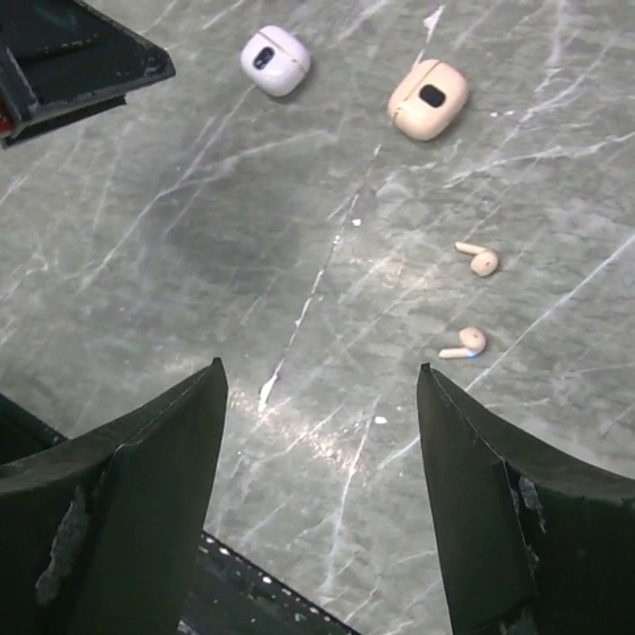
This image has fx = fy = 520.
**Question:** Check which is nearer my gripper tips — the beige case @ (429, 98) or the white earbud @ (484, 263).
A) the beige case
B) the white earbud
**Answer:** B

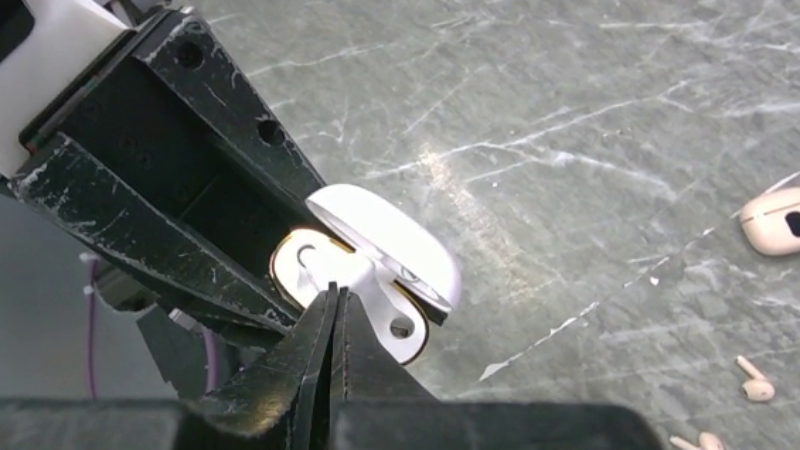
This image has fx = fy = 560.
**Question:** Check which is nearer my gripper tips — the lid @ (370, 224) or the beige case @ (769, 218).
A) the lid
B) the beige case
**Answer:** A

